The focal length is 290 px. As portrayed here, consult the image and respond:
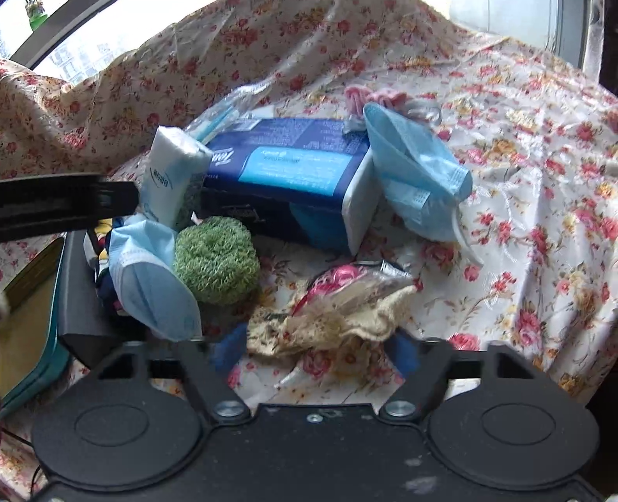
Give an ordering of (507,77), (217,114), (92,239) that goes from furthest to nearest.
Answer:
(507,77) > (217,114) > (92,239)

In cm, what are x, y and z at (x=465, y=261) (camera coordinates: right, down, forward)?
(10.5, 0.7, 17.6)

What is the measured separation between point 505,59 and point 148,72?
57.7 cm

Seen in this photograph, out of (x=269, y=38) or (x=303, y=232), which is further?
(x=269, y=38)

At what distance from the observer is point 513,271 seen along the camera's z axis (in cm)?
15.7

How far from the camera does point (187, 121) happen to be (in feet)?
1.364

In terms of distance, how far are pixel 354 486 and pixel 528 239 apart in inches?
7.93

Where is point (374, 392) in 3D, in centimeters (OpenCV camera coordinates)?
(3.6, 7.8, 14.5)

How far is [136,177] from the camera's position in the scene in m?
0.362

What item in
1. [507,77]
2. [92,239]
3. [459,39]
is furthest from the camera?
[459,39]

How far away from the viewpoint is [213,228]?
0.597 feet

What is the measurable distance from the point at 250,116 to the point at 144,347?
1.009 ft

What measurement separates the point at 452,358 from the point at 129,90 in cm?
54.9

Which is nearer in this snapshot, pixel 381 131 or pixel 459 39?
pixel 381 131

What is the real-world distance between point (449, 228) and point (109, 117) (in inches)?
21.19

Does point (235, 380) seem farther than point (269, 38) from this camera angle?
No

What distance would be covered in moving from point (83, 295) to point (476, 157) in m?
0.360

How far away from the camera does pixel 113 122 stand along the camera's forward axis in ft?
1.284

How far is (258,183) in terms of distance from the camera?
0.183 meters

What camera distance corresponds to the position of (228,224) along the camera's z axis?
18.6 centimetres

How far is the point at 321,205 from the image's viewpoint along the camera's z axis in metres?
0.165

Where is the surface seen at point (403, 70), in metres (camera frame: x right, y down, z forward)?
(0.145, -0.281, 0.371)

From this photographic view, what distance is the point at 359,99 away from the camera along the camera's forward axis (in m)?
0.181
